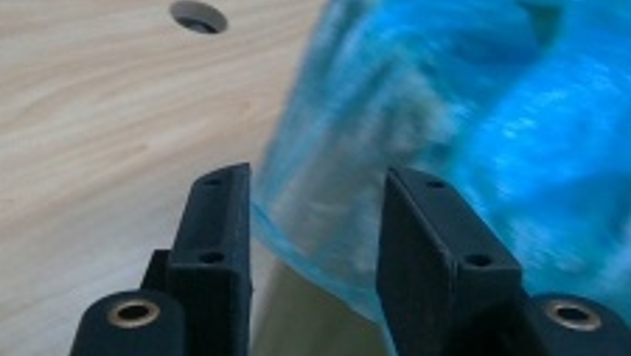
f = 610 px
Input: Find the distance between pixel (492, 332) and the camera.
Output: around 0.078 m
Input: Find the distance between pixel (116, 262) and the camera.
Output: around 0.309 m
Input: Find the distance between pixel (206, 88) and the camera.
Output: around 0.443 m
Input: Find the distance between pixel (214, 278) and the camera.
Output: around 0.074 m
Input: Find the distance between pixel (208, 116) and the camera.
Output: around 0.422 m
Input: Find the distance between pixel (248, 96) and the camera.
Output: around 0.454 m
